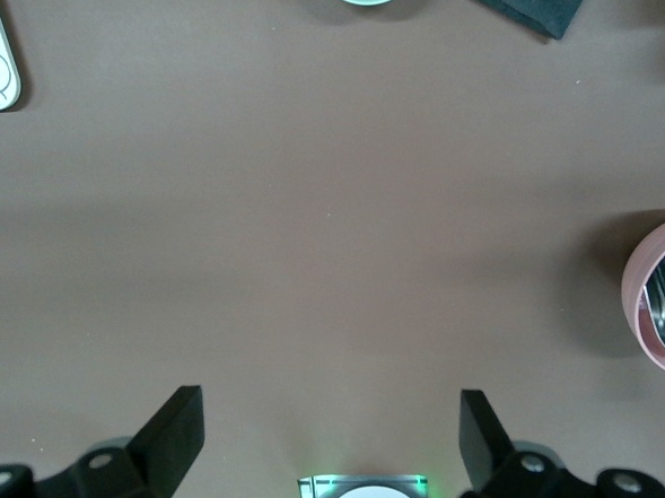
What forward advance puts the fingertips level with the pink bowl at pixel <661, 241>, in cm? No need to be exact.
30 centimeters
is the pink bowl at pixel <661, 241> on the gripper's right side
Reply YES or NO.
YES
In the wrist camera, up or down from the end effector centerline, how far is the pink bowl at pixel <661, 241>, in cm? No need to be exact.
2 centimeters up
